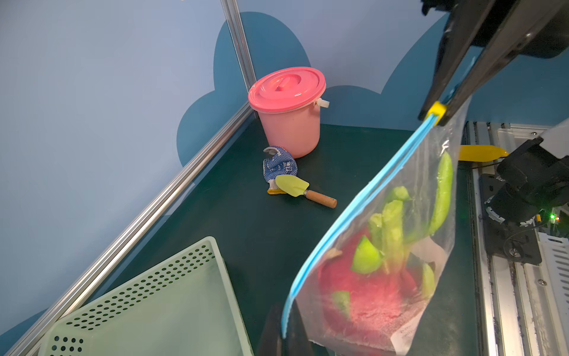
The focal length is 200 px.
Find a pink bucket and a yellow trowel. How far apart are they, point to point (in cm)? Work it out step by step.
Pink bucket: at (285, 94), depth ≈ 50.3 cm
Yellow trowel: at (289, 183), depth ≈ 53.6 cm
Offset in the image plane ≈ 21.0 cm
Depth offset = 53.6 − 50.3 = 3.3 cm
Straight-line distance = √(offset in the image plane² + depth offset²) = √(21.0² + 3.3²) = 21.3 cm
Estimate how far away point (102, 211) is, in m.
0.451
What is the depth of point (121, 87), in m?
0.432
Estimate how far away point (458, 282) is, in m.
0.354
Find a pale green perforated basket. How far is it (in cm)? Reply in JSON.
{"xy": [172, 312], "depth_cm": 40.4}
